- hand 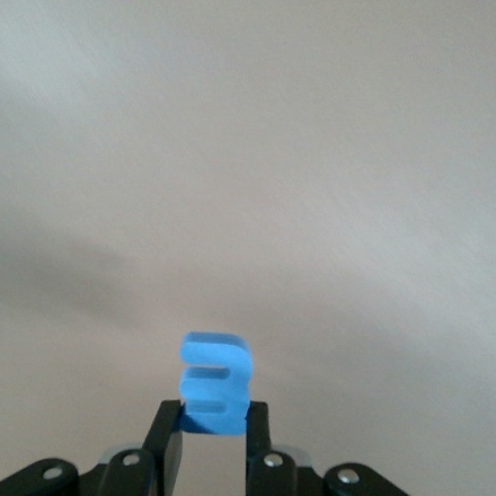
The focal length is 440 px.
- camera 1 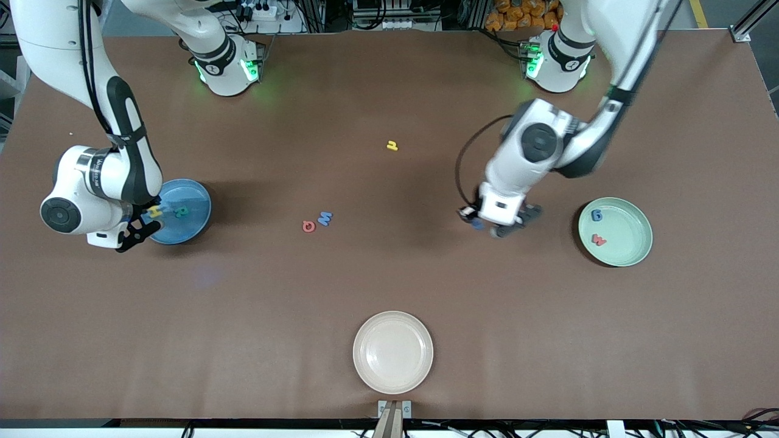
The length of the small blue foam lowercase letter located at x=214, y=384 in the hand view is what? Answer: Approx. 3.5 cm.
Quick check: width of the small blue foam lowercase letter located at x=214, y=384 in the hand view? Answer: Approx. 2.4 cm.
